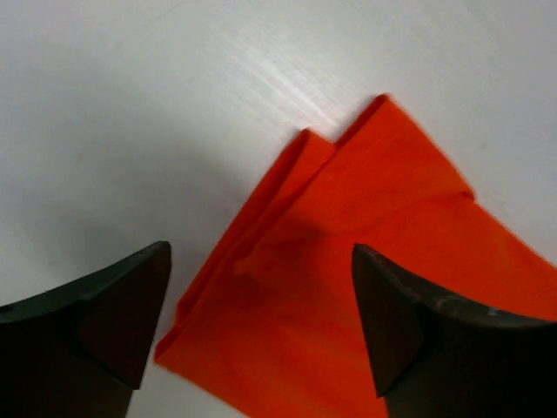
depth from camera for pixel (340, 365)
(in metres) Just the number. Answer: 0.231
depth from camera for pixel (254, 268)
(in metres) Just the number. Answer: 0.205
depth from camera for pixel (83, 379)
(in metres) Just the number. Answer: 0.084
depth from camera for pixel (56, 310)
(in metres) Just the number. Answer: 0.076
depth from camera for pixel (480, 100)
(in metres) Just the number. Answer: 0.203
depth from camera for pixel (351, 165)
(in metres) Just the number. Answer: 0.196
